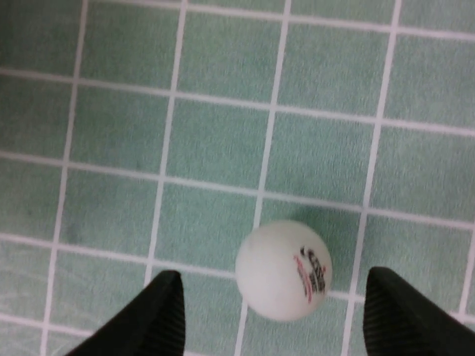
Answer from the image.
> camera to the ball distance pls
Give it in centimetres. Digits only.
17.3
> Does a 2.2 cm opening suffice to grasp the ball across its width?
no
